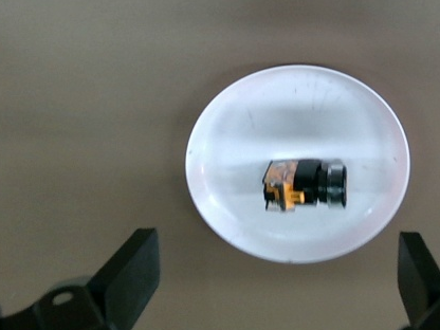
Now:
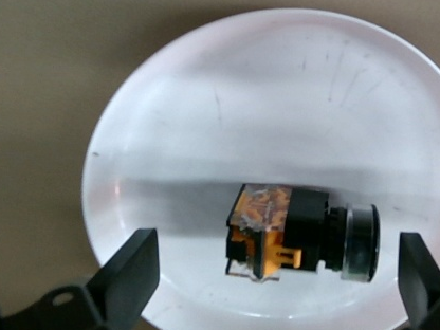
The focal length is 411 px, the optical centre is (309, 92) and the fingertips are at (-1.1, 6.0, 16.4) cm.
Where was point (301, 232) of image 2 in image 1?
[302, 183]
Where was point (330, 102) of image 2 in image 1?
[313, 109]
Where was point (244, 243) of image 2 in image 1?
[273, 192]
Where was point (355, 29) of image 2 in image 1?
[321, 70]
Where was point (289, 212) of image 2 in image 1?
[296, 173]
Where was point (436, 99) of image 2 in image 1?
[375, 103]
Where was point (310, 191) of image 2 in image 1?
[308, 161]
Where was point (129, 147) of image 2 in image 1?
[206, 146]
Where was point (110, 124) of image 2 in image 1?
[196, 136]
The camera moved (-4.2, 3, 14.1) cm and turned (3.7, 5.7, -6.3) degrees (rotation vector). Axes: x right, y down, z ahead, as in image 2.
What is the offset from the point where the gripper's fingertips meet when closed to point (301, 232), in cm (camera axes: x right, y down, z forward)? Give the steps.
Match in image 1: (302, 183)
Lens distortion: small
With the camera's turn undone = (302, 183) rotated by (-3.7, -5.7, 6.3) degrees = (249, 208)
Parallax in x = 249 - 301 = -52 px
Pixels from centre = 249 - 309 = -60 px
Depth = (focal length · move right - pixels from centre · move ahead) / parallax = (411 · (-4.2) - (-60) · 14.1) / (-52) = (-1726.2 - (-846)) / (-52) = -880.2 / (-52) = 16.9 cm
Right of the camera = (x - centre x) · depth / focal length = (301 - 309) · 16.9 / 411 = -0.3 cm
Down from the camera = (y - centre y) · depth / focal length = (232 - 92) · 16.9 / 411 = 5.8 cm
Offset = (right, down, depth) - fingertips = (-0.3, 5.8, 16.9) - (-1.1, 6.0, 16.4) = (0.8, -0.2, 0.5) cm
Is that point where the fingertips would close? maybe
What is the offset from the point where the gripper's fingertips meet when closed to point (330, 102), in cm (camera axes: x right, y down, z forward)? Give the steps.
Match in image 1: (313, 109)
Lens distortion: small
With the camera's turn undone = (313, 109) rotated by (-3.7, -5.7, 6.3) degrees = (269, 134)
Parallax in x = 269 - 330 = -61 px
Pixels from centre = 269 - 309 = -40 px
Depth = (focal length · move right - pixels from centre · move ahead) / parallax = (411 · (-4.2) - (-40) · 14.1) / (-61) = (-1726.2 - (-564)) / (-61) = -1162.2 / (-61) = 19.1 cm
Right of the camera = (x - centre x) · depth / focal length = (330 - 309) · 19.1 / 411 = 1.0 cm
Down from the camera = (y - centre y) · depth / focal length = (102 - 92) · 19.1 / 411 = 0.5 cm
Offset = (right, down, depth) - fingertips = (1.0, 0.5, 19.1) - (-1.1, 6.0, 16.4) = (2.1, -5.5, 2.7) cm
Is that point where the fingertips would close? no
